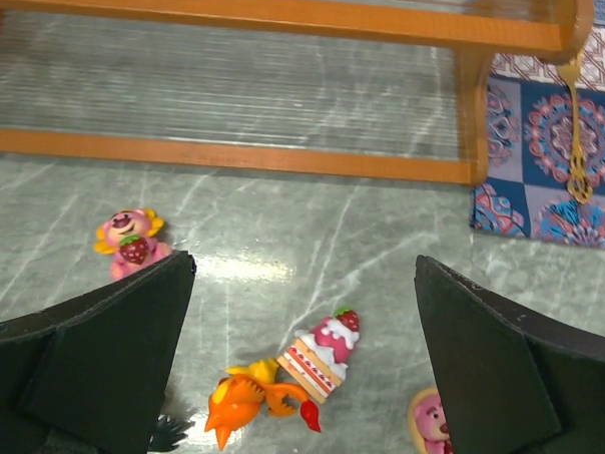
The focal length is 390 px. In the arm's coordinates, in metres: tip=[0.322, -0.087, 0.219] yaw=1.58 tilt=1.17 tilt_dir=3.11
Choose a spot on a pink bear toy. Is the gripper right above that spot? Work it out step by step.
Pink bear toy: pixel (125, 238)
Where the gripper would land: (289, 301)
Error right in the picture ≈ -0.132 m
Error up in the picture ≈ 0.043 m
Picture right, in the arm's axes = (cos(yaw), sin(yaw)) = (cos(1.58), sin(1.58)) = (-0.009, 1.000)
Picture up, in the arm's axes = (-sin(yaw), cos(yaw)) = (-1.000, -0.009)
Move = error right * picture right + error up * picture up = -0.132 * (-0.009, 1.000) + 0.043 * (-1.000, -0.009) = (-0.042, -0.132) m
New position = tip + move = (0.322, -0.087) + (-0.042, -0.132) = (0.280, -0.219) m
Length of the move = sqrt((-0.042)^2 + (-0.132)^2) = 0.139 m
Lined up (within 0.02 m)? 0.139 >= 0.02, so no
